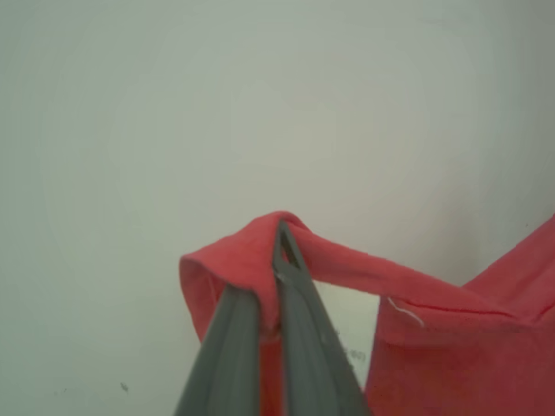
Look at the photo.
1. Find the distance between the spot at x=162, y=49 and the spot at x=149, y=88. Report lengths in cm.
They're about 3 centimeters apart.
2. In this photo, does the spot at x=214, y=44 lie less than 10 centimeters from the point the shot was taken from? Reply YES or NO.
NO.
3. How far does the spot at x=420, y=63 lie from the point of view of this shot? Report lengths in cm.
About 34 centimeters from the camera.
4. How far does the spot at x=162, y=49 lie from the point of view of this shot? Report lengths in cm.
Around 20 centimeters.
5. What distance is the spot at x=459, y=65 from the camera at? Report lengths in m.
Roughly 0.42 meters from the viewpoint.
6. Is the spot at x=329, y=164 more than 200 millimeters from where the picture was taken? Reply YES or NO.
YES.
